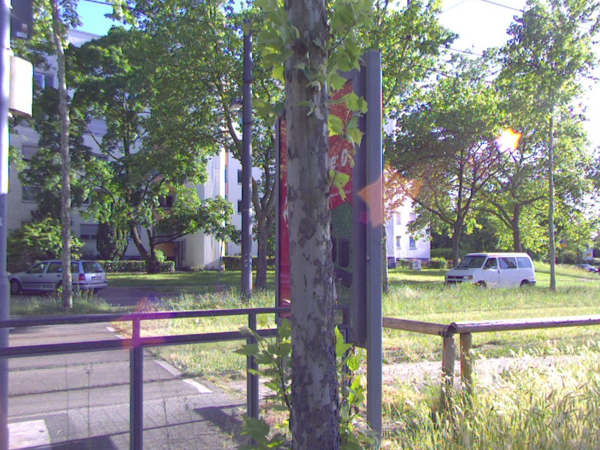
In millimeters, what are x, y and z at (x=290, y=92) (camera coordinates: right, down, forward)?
(-42, -564, 2361)

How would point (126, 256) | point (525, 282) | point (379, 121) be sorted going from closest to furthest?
1. point (379, 121)
2. point (525, 282)
3. point (126, 256)

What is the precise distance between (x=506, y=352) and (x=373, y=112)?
5639 millimetres

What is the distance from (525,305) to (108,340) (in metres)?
11.5

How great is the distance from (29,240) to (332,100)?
122 feet

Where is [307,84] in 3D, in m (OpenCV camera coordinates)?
(0.03, -0.59, 2.35)

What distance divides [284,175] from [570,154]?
33.2m

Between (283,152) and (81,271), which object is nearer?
(283,152)

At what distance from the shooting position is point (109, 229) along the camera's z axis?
127 feet

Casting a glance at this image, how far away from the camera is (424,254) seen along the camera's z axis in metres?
64.9

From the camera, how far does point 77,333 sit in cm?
942

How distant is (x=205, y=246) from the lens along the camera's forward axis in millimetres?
43225

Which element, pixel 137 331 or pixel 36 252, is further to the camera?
pixel 36 252

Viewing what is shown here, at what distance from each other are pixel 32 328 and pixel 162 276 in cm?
1954

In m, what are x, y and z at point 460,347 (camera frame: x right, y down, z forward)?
(2.47, 1.82, 8.05)

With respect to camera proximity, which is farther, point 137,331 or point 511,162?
point 511,162

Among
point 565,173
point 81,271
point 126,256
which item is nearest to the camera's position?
point 81,271

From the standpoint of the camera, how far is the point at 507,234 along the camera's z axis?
150 feet

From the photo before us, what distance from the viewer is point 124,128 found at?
31.5m

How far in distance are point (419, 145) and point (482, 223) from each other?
23057mm

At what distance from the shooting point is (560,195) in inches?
1279

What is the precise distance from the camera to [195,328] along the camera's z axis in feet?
32.1

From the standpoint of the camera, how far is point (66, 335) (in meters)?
9.10
